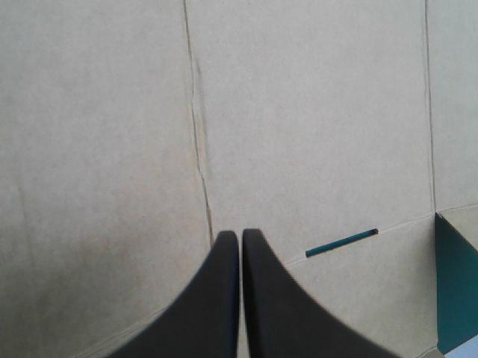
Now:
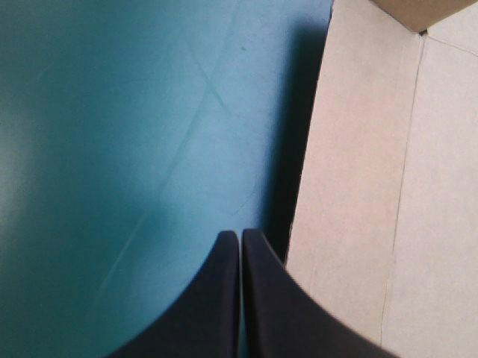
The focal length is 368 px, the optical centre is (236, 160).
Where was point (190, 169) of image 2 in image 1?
out of view
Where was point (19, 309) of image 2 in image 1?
out of view
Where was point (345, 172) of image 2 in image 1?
out of view
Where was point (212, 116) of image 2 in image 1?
out of view
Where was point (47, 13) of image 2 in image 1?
out of view
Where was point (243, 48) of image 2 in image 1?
out of view
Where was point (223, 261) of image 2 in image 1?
on the gripper
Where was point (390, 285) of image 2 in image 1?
[200, 107]
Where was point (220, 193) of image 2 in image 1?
out of view
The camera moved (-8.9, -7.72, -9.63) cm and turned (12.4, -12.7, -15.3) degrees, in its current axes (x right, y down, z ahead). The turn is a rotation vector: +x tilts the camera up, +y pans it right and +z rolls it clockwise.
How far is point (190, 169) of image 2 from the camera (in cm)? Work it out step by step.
Match in image 1: out of view, so can't triangulate
Estimated depth ≈ 23.1 cm
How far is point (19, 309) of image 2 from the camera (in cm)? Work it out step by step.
Match in image 1: out of view, so can't triangulate
Estimated depth ≈ 19.8 cm
